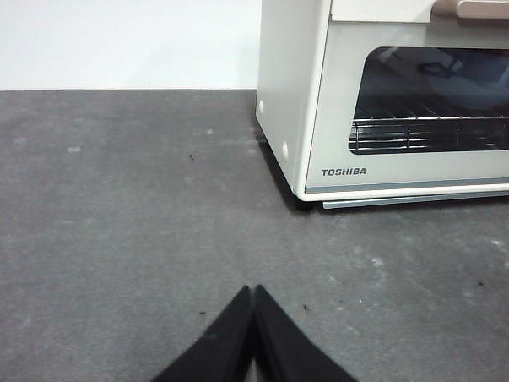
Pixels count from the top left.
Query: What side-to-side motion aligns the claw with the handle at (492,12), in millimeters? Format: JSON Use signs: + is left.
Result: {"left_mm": -158}
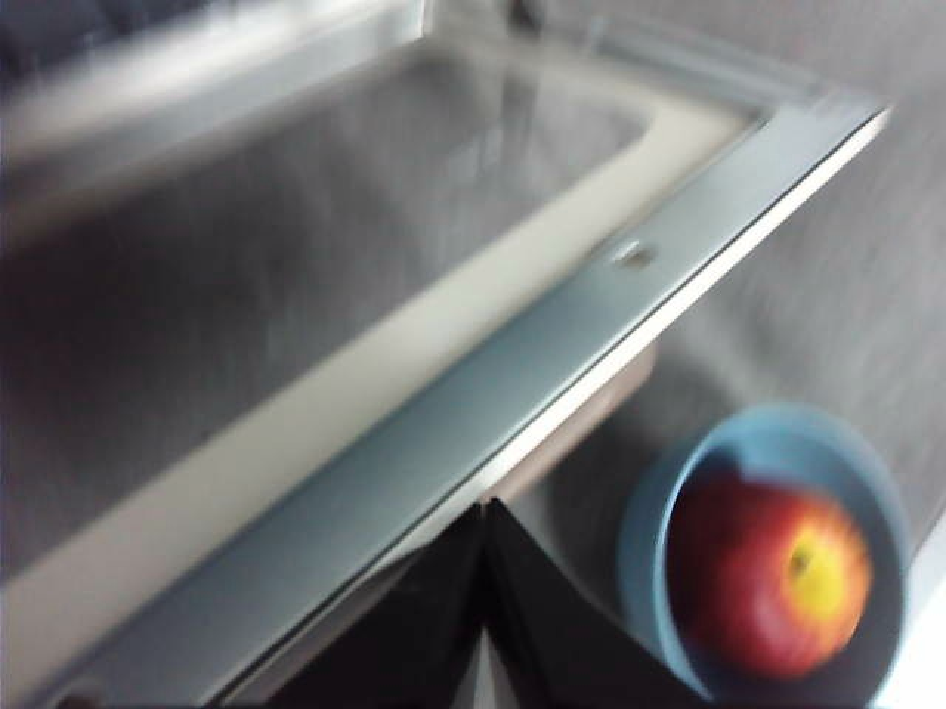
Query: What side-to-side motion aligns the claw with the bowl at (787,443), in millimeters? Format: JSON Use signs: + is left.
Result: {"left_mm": -121}
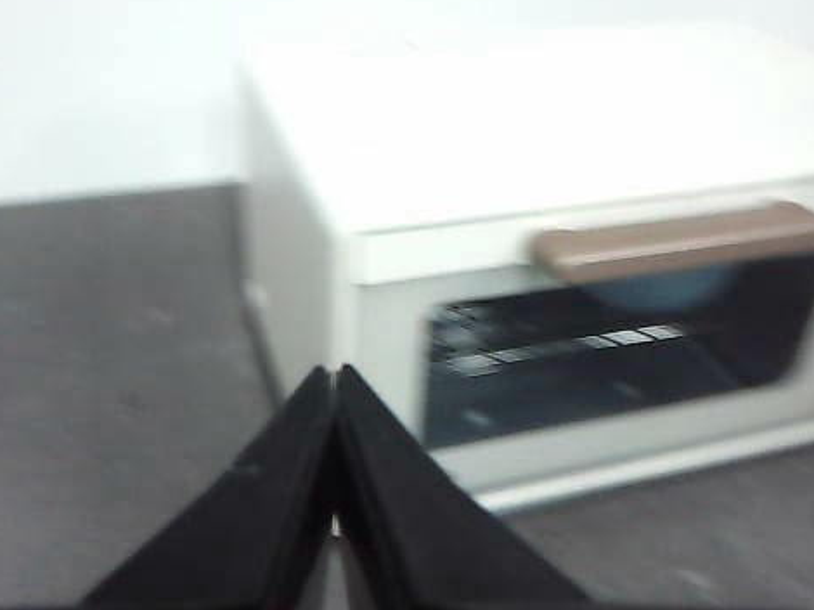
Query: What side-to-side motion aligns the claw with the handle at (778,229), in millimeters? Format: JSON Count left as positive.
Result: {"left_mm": -185}
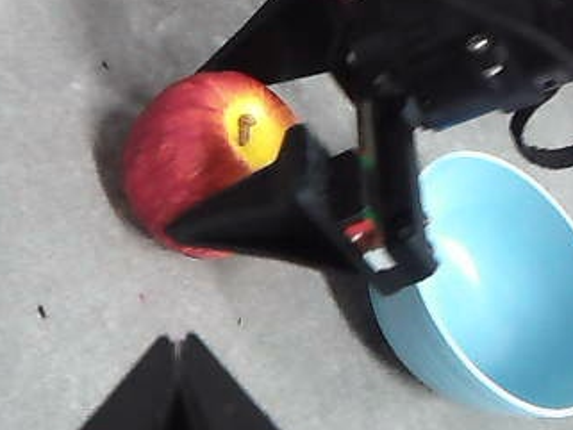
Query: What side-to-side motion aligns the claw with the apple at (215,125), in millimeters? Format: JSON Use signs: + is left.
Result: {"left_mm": -13}
